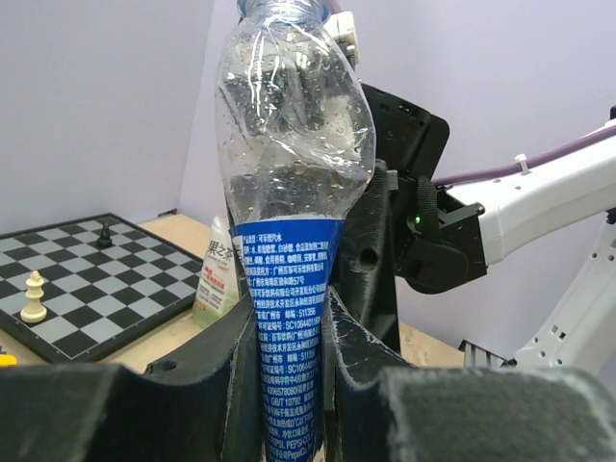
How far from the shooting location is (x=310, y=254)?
0.104 m

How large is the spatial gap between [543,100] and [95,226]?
2.671ft

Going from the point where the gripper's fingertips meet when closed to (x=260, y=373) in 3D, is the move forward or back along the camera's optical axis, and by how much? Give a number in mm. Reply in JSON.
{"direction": "back", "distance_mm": 39}

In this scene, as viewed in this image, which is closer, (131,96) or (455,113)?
(455,113)

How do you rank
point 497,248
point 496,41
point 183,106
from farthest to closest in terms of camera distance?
point 183,106
point 496,41
point 497,248

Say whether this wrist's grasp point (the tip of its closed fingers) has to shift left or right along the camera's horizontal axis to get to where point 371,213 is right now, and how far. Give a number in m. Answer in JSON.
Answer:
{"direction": "right", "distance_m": 0.032}

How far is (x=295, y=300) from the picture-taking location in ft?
0.340

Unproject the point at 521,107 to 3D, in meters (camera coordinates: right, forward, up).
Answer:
(0.346, 0.620, 0.212)

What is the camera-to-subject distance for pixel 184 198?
0.942 meters

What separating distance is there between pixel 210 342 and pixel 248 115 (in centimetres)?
6.0

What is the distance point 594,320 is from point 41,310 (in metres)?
0.615

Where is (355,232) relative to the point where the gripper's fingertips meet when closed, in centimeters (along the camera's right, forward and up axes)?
(2.6, 1.2, 2.5)

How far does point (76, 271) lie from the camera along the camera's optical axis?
555 millimetres

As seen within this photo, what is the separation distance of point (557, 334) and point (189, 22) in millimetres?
820

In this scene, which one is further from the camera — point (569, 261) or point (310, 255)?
point (569, 261)

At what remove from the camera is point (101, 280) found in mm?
553

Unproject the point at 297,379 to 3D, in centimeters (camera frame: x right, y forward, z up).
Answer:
(-0.5, 10.4, -4.0)

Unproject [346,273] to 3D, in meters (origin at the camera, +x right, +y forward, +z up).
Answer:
(0.013, 0.156, -0.017)

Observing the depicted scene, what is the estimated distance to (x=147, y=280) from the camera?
588 millimetres

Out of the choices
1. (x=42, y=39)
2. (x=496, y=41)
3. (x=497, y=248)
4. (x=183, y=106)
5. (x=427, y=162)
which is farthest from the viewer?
(x=183, y=106)

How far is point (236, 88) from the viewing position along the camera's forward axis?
104mm

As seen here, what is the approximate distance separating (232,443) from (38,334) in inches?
18.49

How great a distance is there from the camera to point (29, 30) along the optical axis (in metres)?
0.514

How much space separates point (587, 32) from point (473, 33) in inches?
6.45

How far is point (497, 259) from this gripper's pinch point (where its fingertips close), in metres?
0.208

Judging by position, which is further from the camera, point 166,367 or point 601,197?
point 601,197

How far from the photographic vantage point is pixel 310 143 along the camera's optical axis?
10.5cm
